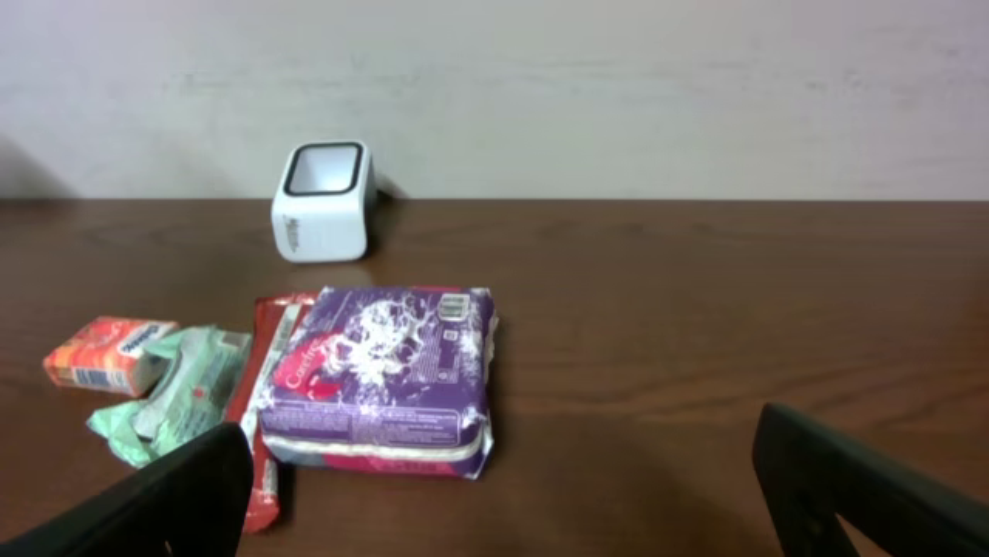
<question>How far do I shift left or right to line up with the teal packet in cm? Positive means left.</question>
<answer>18.6</answer>
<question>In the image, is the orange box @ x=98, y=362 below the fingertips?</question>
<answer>no</answer>
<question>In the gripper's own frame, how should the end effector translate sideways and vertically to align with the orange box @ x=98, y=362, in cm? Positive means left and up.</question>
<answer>26.3, -11.9</answer>
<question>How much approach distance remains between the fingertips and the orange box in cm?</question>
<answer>20.4</answer>
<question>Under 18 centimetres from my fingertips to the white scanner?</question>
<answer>no</answer>
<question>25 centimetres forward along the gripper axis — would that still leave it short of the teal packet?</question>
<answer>no</answer>
